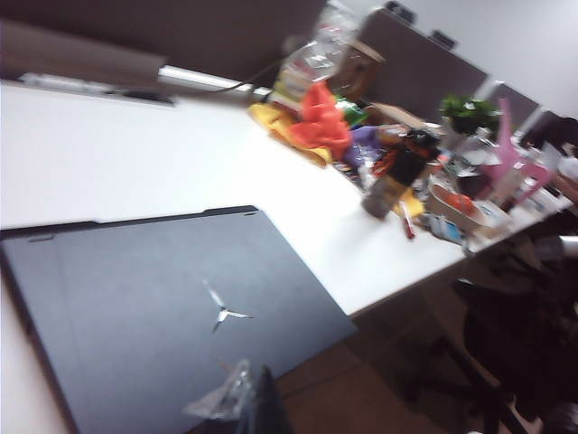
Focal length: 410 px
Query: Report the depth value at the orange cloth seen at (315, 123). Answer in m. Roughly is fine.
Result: 1.03 m
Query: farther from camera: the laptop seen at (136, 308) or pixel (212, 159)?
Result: Pixel (212, 159)
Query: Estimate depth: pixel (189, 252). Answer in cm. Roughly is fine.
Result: 52 cm
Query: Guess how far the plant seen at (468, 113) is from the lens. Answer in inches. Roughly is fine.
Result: 57 in
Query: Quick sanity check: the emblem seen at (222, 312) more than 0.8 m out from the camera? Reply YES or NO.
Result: NO
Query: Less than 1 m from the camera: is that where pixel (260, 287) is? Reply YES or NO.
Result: YES
